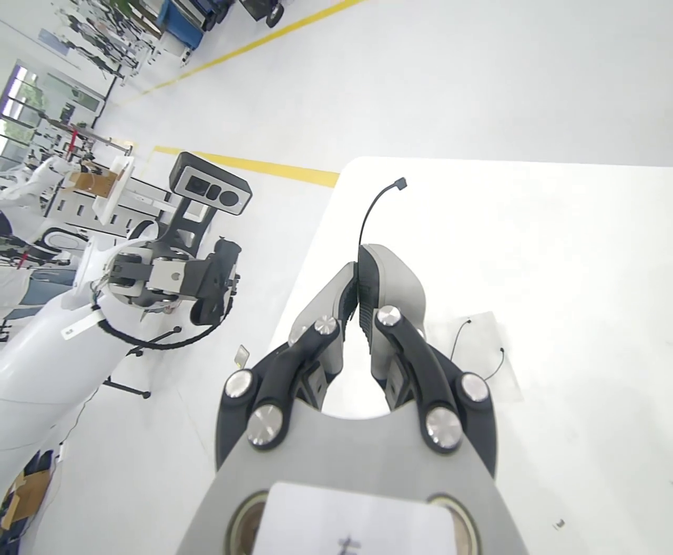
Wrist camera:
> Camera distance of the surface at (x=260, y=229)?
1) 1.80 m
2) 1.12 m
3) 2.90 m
1) 1.80 m
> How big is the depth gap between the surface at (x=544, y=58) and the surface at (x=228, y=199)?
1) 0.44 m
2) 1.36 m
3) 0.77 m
3) 0.77 m
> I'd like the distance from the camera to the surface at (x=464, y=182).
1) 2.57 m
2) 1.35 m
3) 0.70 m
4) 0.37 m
4) 0.37 m
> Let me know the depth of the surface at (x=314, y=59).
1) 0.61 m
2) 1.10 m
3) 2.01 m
3) 2.01 m
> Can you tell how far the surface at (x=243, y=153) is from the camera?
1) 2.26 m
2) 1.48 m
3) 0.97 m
1) 2.26 m
